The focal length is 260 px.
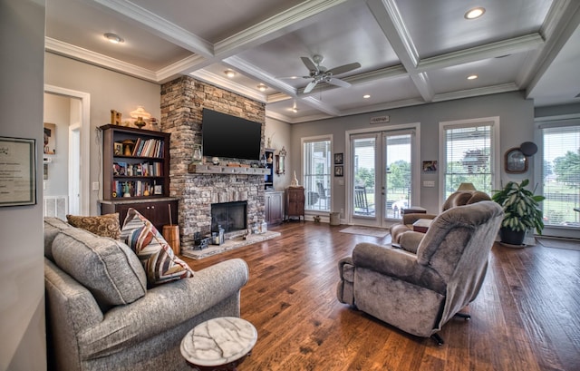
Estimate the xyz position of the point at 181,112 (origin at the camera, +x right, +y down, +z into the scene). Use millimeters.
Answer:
(-1791, -1214, 4324)

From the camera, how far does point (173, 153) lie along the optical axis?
4.46 m

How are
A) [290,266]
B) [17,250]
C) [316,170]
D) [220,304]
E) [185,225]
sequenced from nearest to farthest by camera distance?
[17,250]
[220,304]
[290,266]
[185,225]
[316,170]

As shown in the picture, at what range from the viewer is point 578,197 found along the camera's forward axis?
5.05 meters

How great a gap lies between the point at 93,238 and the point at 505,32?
471 cm

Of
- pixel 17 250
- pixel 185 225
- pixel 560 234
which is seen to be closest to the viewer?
pixel 17 250

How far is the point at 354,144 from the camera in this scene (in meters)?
6.88

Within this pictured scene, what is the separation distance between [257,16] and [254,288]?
9.96 ft

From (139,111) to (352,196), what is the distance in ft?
16.8

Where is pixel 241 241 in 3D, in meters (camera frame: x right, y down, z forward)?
(-0.90, 1.04, 4.83)

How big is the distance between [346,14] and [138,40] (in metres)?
2.62

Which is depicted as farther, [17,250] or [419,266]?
[419,266]

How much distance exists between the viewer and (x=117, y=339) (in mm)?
1156

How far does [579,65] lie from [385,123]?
3.25 meters

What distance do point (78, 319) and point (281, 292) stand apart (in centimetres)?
196

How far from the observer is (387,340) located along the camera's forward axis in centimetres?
199

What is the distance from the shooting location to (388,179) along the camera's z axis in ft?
20.9

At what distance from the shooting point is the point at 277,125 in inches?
294

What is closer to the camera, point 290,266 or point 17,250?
point 17,250

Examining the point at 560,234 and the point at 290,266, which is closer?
the point at 290,266

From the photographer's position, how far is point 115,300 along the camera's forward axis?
1231mm

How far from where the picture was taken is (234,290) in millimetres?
1709

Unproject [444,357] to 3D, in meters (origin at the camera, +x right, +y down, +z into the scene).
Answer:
(1.06, 1.18, 1.79)
